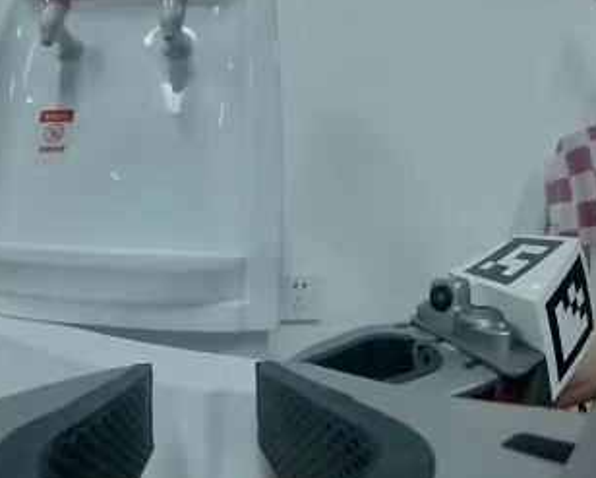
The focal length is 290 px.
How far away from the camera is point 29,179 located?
18.1 centimetres

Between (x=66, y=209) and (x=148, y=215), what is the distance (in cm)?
7.4

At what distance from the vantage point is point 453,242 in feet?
2.101

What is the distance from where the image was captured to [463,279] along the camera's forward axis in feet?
0.655

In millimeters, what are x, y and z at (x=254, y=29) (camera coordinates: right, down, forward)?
(-29, -187, 228)

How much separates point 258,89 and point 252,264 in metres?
0.143

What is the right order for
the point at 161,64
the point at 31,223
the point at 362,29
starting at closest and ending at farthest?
the point at 31,223
the point at 161,64
the point at 362,29

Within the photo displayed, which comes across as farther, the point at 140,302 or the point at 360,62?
the point at 360,62

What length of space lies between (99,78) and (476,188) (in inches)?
29.64

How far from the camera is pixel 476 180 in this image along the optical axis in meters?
0.669

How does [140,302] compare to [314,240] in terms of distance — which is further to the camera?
[314,240]

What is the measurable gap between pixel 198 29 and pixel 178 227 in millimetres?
198

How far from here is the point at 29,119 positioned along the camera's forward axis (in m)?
0.180

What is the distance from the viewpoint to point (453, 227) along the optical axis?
25.24 inches

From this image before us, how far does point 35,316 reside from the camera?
0.516 feet

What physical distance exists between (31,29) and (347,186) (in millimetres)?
535

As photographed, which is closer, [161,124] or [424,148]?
[161,124]

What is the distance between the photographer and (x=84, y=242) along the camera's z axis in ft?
0.655

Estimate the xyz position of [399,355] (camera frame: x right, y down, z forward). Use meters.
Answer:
(0.072, 0.079, 0.202)

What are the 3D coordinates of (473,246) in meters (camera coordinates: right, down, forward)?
(0.396, 0.019, 0.659)

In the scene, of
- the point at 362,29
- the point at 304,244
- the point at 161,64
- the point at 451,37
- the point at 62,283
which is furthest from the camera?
the point at 451,37

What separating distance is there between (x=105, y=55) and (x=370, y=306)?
1.877 ft

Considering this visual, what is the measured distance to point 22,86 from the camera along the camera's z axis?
174 mm
